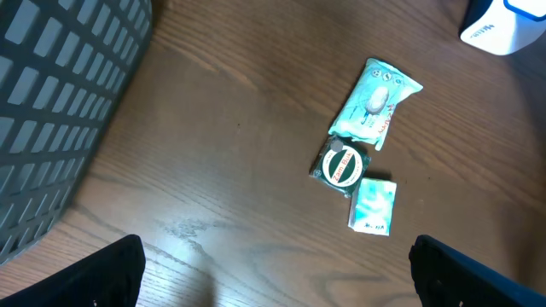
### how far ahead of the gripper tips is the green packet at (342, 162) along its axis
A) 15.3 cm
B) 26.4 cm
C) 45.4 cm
B

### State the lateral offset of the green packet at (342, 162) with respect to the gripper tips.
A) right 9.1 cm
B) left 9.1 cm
A

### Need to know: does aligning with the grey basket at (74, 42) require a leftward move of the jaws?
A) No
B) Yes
B

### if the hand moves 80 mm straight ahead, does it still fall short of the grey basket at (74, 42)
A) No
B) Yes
B

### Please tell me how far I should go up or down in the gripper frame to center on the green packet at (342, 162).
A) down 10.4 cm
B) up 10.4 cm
A

